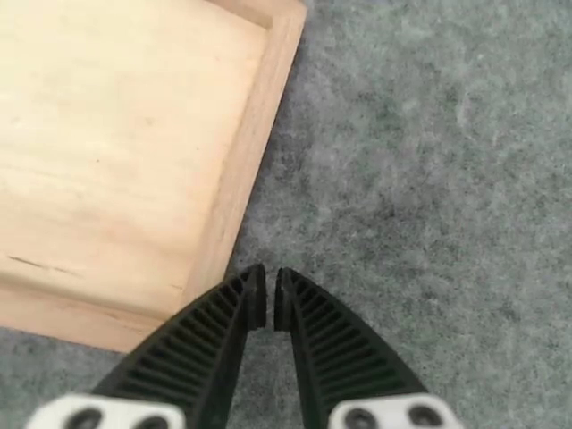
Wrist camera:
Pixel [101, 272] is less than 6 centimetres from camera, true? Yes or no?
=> No
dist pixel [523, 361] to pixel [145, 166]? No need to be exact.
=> 16 centimetres
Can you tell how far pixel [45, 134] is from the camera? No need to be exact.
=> 12 centimetres
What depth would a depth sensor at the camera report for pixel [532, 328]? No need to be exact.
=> 16 centimetres
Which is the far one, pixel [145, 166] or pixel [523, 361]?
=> Pixel [523, 361]
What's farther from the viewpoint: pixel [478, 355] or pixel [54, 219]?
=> Pixel [478, 355]
